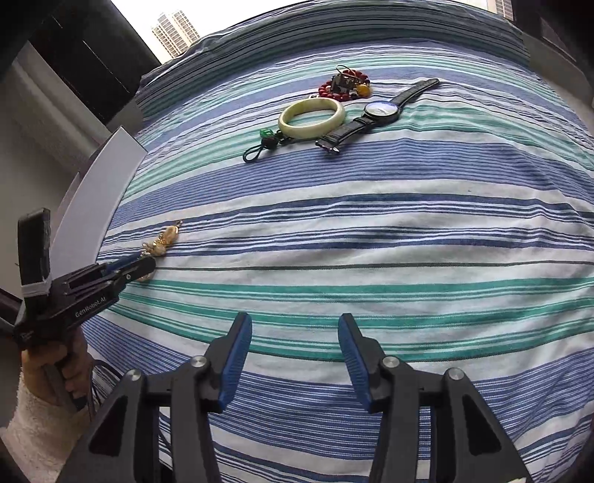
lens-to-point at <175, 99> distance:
539 mm.
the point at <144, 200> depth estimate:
314 mm.
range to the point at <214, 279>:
203 mm.
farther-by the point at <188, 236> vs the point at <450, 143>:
63 mm.
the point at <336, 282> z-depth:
164 mm.
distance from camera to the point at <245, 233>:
211 mm.
